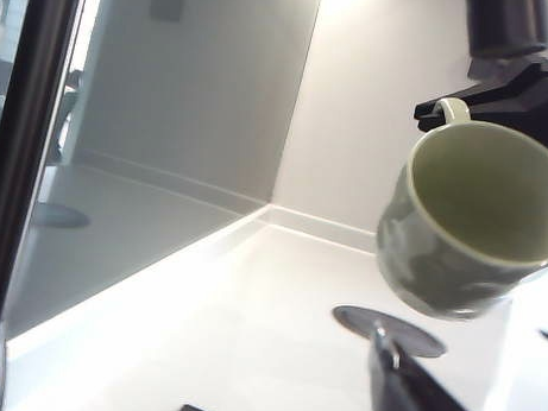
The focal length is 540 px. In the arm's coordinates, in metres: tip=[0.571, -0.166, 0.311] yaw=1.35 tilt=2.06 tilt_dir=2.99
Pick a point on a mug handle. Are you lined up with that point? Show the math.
Mug handle: pixel (455, 111)
Spot straight below the gripper: below the image
Gap right in the image ≈ 0.161 m
Gap up in the image ≈ 0.258 m
Image right, in the arm's axes = (cos(yaw), sin(yaw)) = (cos(1.35), sin(1.35)) = (0.219, 0.976)
Image up, in the arm's axes = (-sin(yaw), cos(yaw)) = (-0.976, 0.219)
Move = gap right · image right + gap up · image up = 0.161 · (0.219, 0.976) + 0.258 · (-0.976, 0.219) = (-0.217, 0.214) m
Goal = tip + move = (0.571, -0.166) + (-0.217, 0.214) = (0.354, 0.048) m
Distance to move = √((-0.217)² + 0.214²) = 0.305 m
Lined up (within 0.02 m)? 0.305 ≥ 0.02, so no
